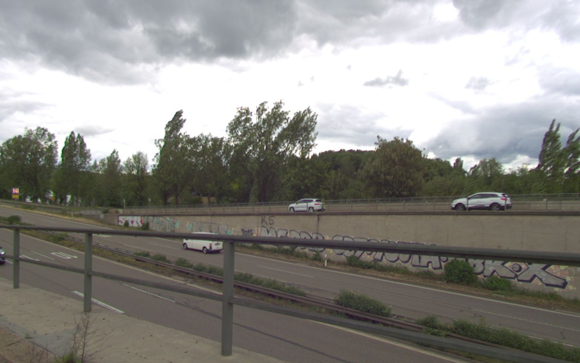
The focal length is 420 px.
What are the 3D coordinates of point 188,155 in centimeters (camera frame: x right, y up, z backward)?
(-1550, 390, -6358)

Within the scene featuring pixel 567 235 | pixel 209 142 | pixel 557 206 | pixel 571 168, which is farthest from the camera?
pixel 209 142

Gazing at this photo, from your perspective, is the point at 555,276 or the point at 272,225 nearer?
the point at 555,276

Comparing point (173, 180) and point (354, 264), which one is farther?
point (173, 180)

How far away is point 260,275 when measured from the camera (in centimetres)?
3334

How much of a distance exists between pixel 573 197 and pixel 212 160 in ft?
144

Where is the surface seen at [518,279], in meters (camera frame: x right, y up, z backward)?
(15.91, -6.67, -30.11)

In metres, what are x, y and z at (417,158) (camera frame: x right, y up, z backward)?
(13.28, 2.31, -45.13)

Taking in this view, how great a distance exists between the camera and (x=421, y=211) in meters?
41.2

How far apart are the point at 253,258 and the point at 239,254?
2507 mm

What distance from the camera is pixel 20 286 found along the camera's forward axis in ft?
83.9

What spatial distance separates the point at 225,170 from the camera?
7563 cm

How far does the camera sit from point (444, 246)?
33341 mm

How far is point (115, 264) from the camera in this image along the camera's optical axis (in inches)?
1379

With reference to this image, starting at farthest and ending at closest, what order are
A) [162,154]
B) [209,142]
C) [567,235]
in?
[162,154], [209,142], [567,235]

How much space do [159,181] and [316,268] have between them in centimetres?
4181

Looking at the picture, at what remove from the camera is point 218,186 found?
74886 mm

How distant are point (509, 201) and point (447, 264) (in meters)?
6.64

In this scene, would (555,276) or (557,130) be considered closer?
(555,276)

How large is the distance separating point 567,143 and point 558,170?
7235mm

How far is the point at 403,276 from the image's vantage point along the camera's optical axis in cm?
3419

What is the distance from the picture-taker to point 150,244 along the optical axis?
1915 inches

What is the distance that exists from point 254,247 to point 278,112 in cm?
2402
